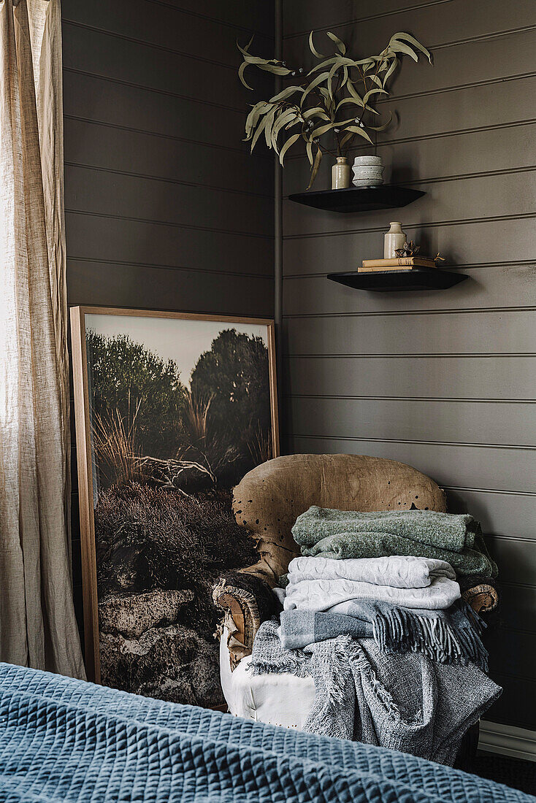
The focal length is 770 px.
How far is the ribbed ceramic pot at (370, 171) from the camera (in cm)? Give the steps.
Opposite edges: (351, 168), (384, 168)
Physical size ≈ 11.3 cm
Size in pixels = 384 − 351 = 33 px
Distance from the camera = focal length × physical size ÷ size in pixels = 770 × 11.3 ÷ 33 = 263.7 cm
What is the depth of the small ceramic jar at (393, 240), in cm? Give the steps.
Opposite edges: (394, 221), (394, 258)
Physical size ≈ 12.8 cm
Size in pixels = 258 − 221 = 37 px
Distance from the camera = focal length × physical size ÷ size in pixels = 770 × 12.8 ÷ 37 = 266.4 cm
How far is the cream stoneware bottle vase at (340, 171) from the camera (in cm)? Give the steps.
Opposite edges: (341, 156), (340, 189)
Physical size ≈ 11.8 cm
Size in pixels = √((341 − 340)² + (189 − 156)²) = 33 px
Distance from the camera = focal length × physical size ÷ size in pixels = 770 × 11.8 ÷ 33 = 275.3 cm
